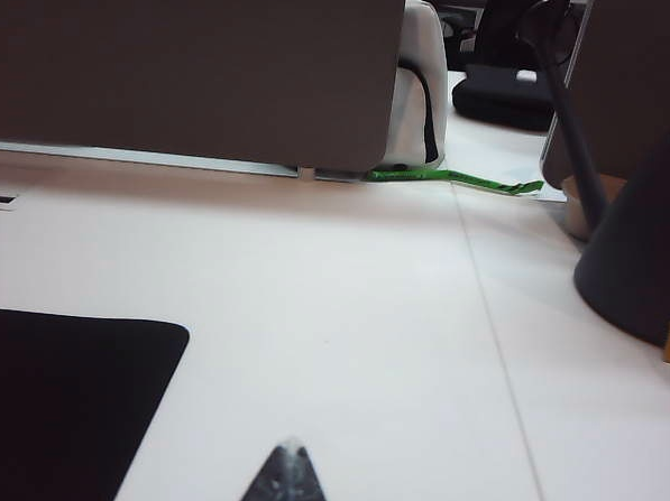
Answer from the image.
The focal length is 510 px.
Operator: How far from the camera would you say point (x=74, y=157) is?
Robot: The camera is 697 millimetres from point (x=74, y=157).
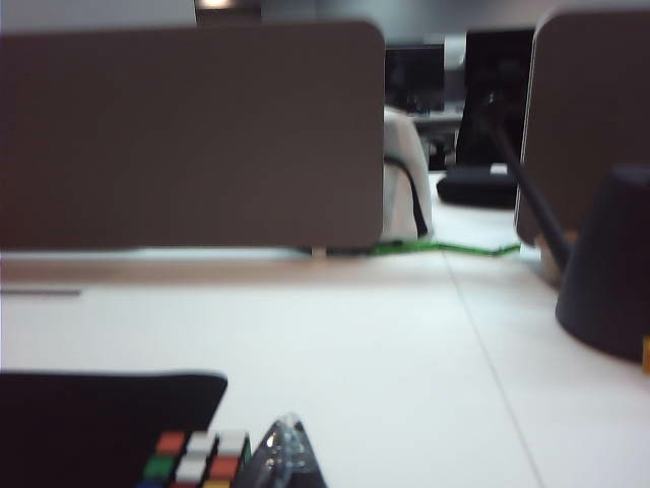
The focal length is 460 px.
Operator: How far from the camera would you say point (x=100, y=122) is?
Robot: The camera is 684 millimetres from point (x=100, y=122).
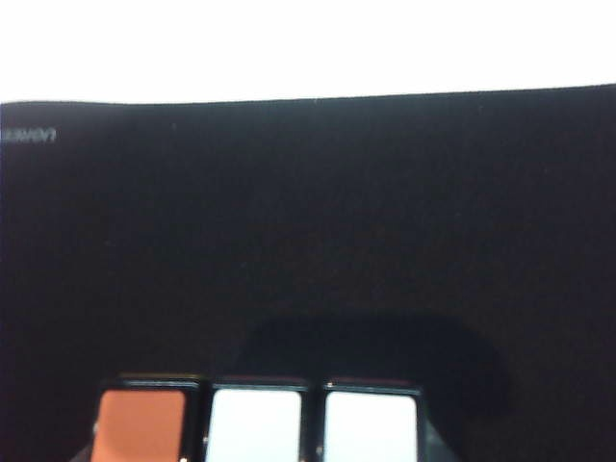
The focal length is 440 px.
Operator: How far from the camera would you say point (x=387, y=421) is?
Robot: The camera is 79 millimetres from point (x=387, y=421).
